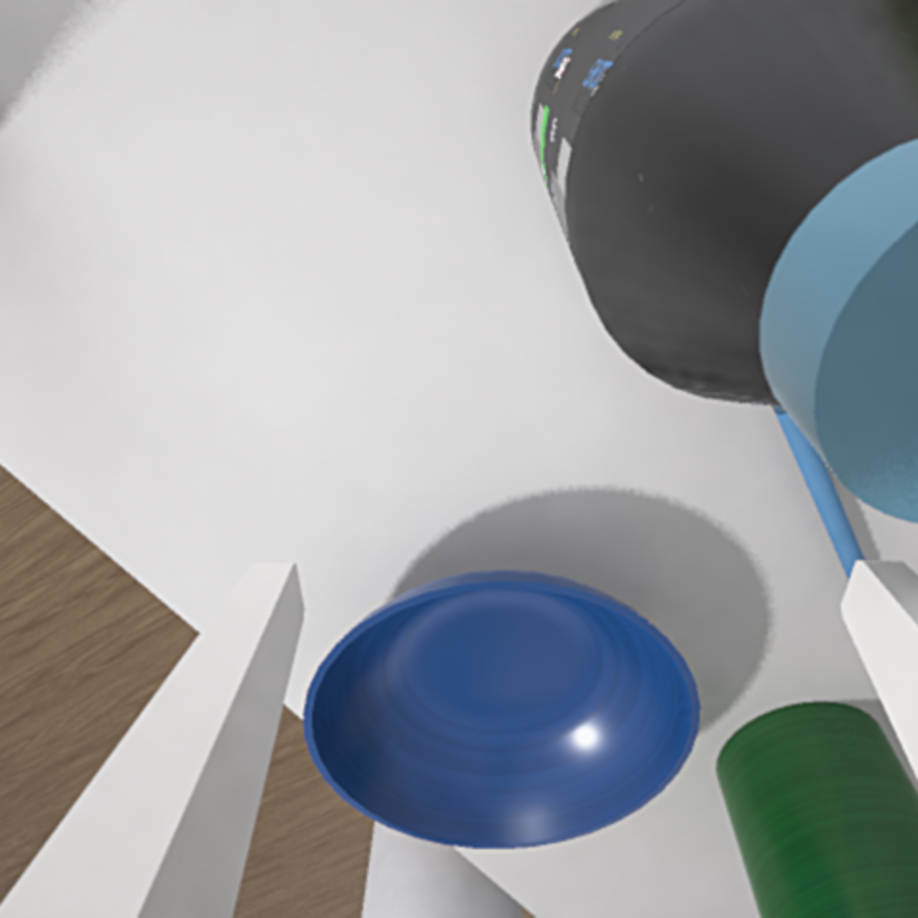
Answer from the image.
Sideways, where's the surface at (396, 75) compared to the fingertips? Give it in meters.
0.03 m to the left

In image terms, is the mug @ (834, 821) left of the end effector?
No

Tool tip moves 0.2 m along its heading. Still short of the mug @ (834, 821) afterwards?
No

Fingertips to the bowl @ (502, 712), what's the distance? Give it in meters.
Approximately 0.24 m

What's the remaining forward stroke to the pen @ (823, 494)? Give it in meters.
Approximately 0.14 m

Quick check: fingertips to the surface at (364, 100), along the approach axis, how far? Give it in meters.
Approximately 0.15 m

